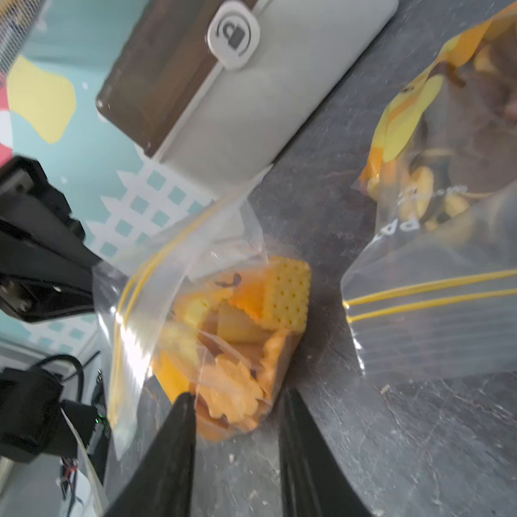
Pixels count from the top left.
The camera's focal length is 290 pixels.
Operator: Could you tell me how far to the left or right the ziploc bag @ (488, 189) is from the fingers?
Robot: Right by 101 millimetres.
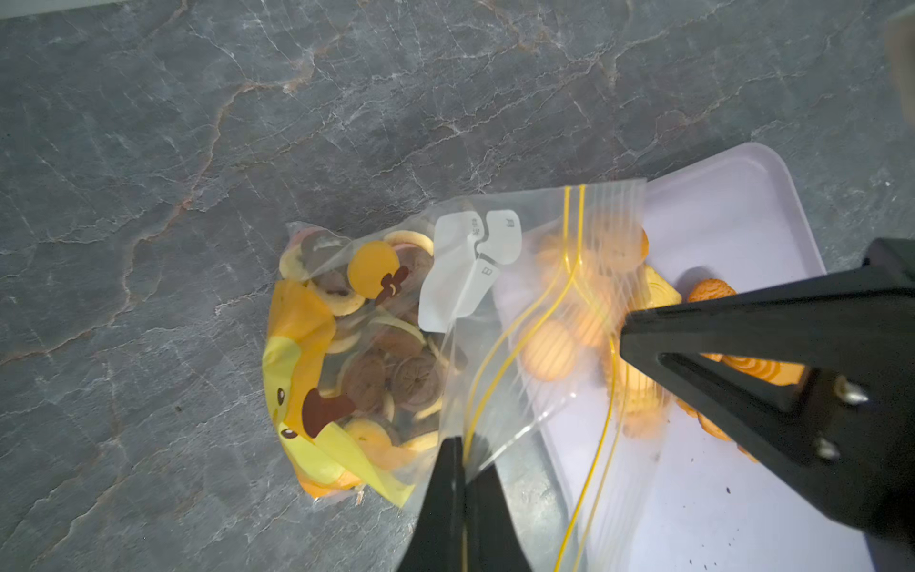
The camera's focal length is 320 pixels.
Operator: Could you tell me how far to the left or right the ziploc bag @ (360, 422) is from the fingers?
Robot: Left by 47 millimetres.
